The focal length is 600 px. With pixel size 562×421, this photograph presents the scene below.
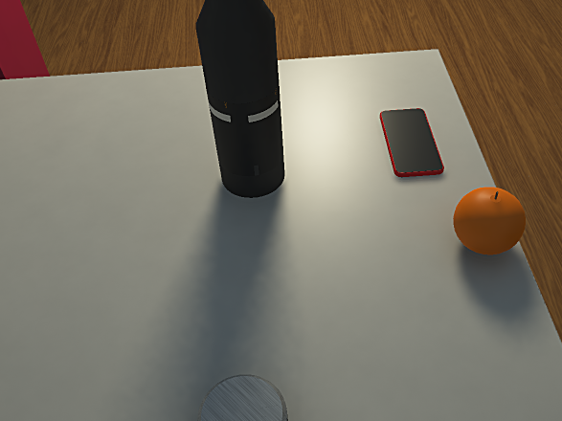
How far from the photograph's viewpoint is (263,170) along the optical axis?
2.547 feet

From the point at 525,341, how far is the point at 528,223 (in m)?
1.151

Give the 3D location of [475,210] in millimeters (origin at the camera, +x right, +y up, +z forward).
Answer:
(221, 1, 680)

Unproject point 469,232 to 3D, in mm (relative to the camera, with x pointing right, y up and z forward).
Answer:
(216, -25, 684)

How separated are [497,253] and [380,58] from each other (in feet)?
1.490

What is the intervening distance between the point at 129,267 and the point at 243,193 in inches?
6.95

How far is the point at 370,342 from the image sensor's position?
2.123 ft

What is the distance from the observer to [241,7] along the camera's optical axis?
24.71 inches

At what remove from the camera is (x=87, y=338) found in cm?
66.9

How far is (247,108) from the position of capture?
2.295 ft

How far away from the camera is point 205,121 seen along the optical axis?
36.37 inches

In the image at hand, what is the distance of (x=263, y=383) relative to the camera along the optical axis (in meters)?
0.583

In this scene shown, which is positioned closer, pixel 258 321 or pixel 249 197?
pixel 258 321

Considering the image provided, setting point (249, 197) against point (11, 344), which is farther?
point (249, 197)

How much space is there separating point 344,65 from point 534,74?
4.761ft

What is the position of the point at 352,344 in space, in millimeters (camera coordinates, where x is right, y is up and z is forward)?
(78, -145, 646)

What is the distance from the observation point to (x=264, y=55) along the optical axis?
2.176 ft

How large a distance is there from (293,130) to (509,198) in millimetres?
342

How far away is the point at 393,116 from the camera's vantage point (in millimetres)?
897

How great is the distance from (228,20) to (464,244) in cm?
36.9
